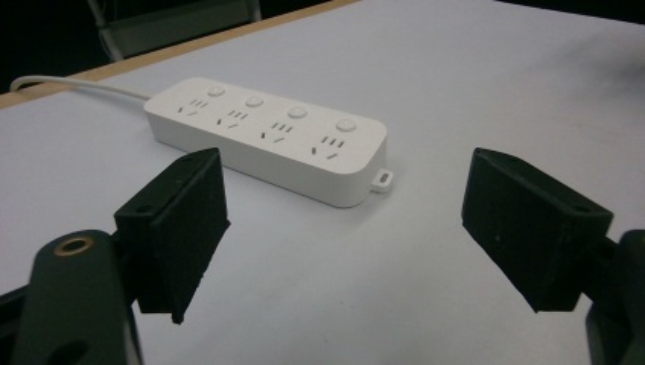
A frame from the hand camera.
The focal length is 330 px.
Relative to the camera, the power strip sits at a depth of 239 mm.
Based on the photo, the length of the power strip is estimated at 206 mm.
